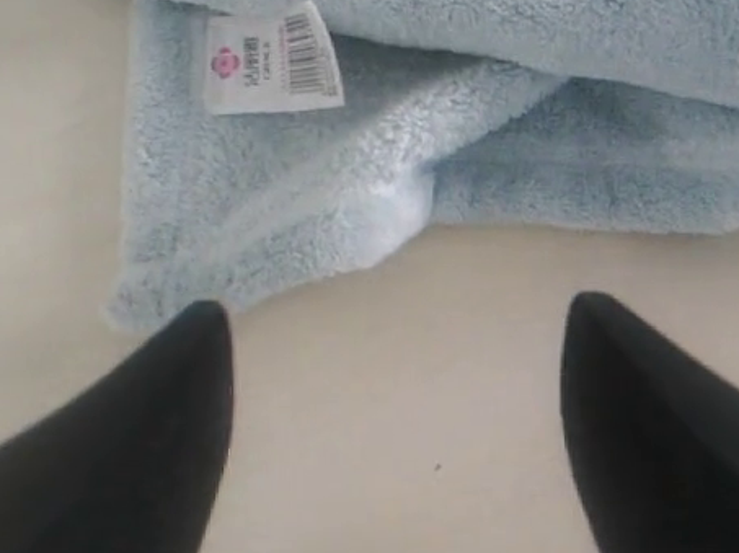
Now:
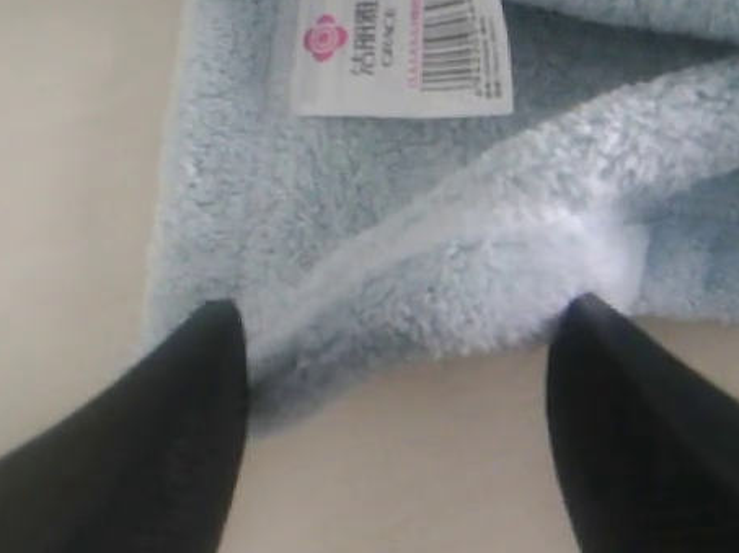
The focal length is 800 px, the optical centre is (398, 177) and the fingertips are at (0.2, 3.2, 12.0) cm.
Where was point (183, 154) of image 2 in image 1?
[137, 145]
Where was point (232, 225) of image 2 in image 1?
[173, 187]
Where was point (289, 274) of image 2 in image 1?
[213, 217]
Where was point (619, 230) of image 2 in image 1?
[415, 186]
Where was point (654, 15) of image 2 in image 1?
[421, 41]
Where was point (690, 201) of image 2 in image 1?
[459, 155]
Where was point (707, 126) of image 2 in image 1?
[458, 121]
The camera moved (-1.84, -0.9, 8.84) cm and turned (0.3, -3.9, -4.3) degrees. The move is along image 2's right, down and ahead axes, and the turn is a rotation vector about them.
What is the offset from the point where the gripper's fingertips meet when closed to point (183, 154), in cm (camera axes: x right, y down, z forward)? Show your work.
In image 1: (137, 145)
Lens distortion: small
Without the rotation = (137, 145) rotated by (-0.3, 3.9, 4.3) degrees = (199, 133)
Disparity in y = 133 - 154 = -21 px
Pixels from centre = 133 - 177 = -44 px
Depth = (focal length * move down - pixels from centre * move ahead) / disparity = (800 * (-0.9) - (-44) * 8.84) / (-21) = (-720 - (-388.96)) / (-21) = -331.04 / (-21) = 15.8 cm
Right of the camera = (x - centre x) * depth / focal length = (183 - 398) * 15.8 / 800 = -4.2 cm
Down from the camera = (y - centre y) * depth / focal length = (154 - 177) * 15.8 / 800 = -0.5 cm
From the fingertips = (right, down, depth) - fingertips = (-4.2, -0.5, 15.8) - (0.2, 3.2, 12.0) = (-4.4, -3.7, 3.8) cm
Between the fingers? no
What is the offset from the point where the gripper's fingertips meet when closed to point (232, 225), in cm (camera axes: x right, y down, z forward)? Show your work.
In image 1: (173, 187)
Lens distortion: small
Without the rotation = (173, 187) rotated by (-0.3, 3.9, 4.3) degrees = (230, 176)
Disparity in y = 176 - 225 = -49 px
Pixels from centre = 176 - 177 = -1 px
Depth = (focal length * move down - pixels from centre * move ahead) / disparity = (800 * (-0.9) - (-1) * 8.84) / (-49) = (-720 - (-8.84)) / (-49) = -711.16 / (-49) = 14.5 cm
Right of the camera = (x - centre x) * depth / focal length = (232 - 398) * 14.5 / 800 = -3.0 cm
Down from the camera = (y - centre y) * depth / focal length = (225 - 177) * 14.5 / 800 = 0.9 cm
From the fingertips = (right, down, depth) - fingertips = (-3.0, 0.9, 14.5) - (0.2, 3.2, 12.0) = (-3.2, -2.3, 2.5) cm
Between the fingers? no
